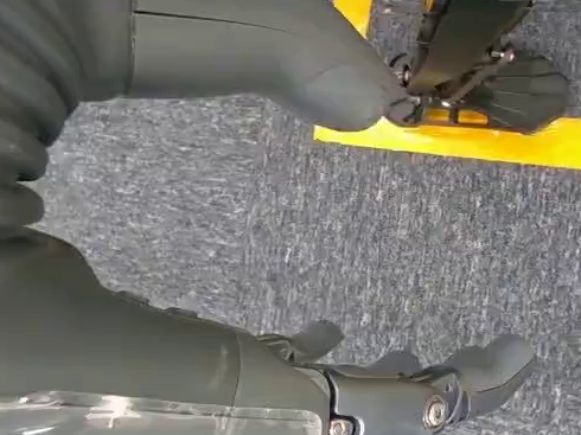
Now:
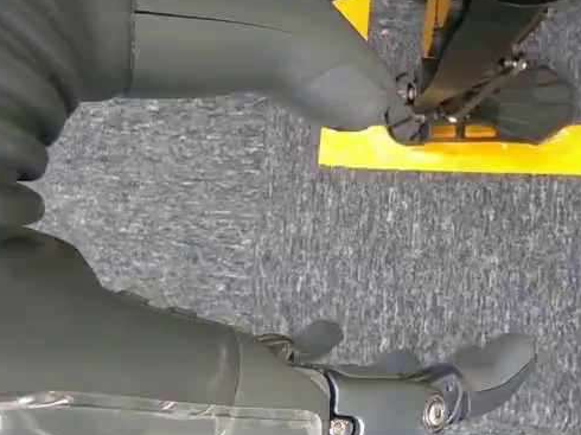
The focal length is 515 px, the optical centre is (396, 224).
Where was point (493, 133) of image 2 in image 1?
[486, 120]
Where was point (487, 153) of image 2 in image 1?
[479, 139]
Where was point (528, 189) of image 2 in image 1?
[516, 178]
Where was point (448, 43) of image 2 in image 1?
[436, 30]
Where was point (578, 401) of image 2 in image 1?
[547, 388]
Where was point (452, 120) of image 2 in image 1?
[445, 104]
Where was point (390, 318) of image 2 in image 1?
[373, 295]
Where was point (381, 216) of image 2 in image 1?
[371, 194]
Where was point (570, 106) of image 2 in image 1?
[564, 98]
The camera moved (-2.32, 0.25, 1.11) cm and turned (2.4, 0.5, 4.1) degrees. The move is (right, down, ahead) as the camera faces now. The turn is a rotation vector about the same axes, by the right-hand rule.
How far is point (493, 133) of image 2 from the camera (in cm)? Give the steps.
Same point in image 1: (486, 120)
Lens distortion: small
With the camera's turn undone = (486, 120) rotated by (-2.4, -0.5, -4.1) degrees = (474, 136)
Disparity in x = 474 − 493 = -19 px
Pixels from centre = 474 − 396 = 78 px
Depth = (focal length × move right − pixels from centre × move ahead) / disparity = (515 × (-2.32) − 78 × 1.11) / (-19) = (-1194.8 − 86.58) / (-19) = -1281.38 / (-19) = 67.4 cm
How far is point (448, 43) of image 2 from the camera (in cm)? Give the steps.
Same point in image 1: (436, 30)
Lens distortion: small
With the camera's turn undone = (436, 30) rotated by (-2.4, -0.5, -4.1) degrees = (418, 52)
Disparity in x = 418 − 448 = -30 px
Pixels from centre = 418 − 396 = 22 px
Depth = (focal length × move right − pixels from centre × move ahead) / disparity = (515 × (-2.32) − 22 × 1.11) / (-30) = (-1194.8 − 24.42) / (-30) = -1219.22 / (-30) = 40.6 cm
